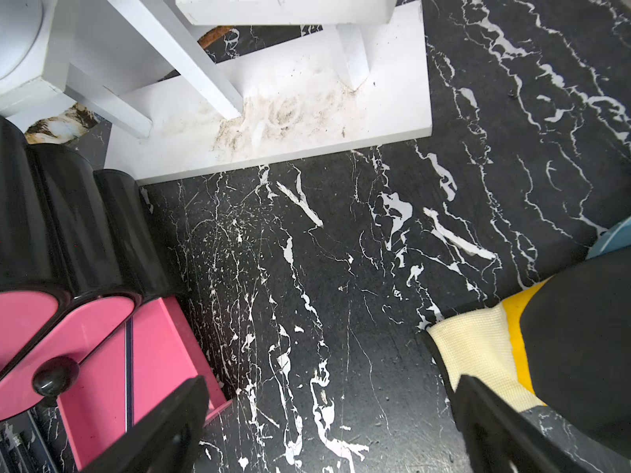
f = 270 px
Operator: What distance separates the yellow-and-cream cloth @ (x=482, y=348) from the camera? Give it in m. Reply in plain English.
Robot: About 0.213 m from the camera.
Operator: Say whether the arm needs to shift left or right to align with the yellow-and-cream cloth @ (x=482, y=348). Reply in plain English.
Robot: That's right.
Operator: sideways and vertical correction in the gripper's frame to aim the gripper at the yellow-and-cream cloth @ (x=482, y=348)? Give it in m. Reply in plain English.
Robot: Go 0.120 m right and 0.080 m down.
